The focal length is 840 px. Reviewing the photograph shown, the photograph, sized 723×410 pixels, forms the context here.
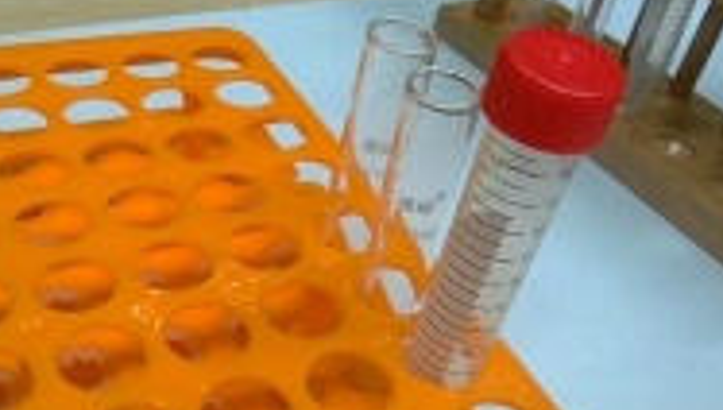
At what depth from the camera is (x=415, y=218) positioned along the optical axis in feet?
0.591

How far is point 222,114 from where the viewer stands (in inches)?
9.58

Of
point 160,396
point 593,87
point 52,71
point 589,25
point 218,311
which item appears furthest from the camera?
point 589,25

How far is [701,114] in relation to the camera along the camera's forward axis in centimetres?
36.8

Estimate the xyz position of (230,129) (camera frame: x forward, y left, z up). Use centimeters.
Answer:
(23.8, 3.7, 2.1)

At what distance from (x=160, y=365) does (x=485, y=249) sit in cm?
6.8

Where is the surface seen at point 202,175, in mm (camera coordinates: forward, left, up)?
(218, 41, 7)

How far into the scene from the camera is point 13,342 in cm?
16.2

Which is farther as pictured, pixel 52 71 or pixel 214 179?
pixel 52 71

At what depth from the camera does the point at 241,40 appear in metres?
0.280

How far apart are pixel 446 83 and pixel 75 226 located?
93 millimetres

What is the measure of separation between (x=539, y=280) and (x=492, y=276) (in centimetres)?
13.4

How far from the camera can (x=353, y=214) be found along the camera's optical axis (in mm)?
198

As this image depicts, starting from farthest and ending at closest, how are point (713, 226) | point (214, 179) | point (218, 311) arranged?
1. point (713, 226)
2. point (214, 179)
3. point (218, 311)

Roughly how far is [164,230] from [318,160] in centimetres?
5.2

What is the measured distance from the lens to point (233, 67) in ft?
0.940

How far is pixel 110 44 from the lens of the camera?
0.867 feet

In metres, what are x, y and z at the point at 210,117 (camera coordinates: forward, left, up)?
(0.241, 0.043, 0.024)

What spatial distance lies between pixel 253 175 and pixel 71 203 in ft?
0.155

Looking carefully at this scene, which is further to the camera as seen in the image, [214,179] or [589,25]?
[589,25]

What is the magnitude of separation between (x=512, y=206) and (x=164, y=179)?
102 millimetres

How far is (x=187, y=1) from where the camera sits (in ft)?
1.491
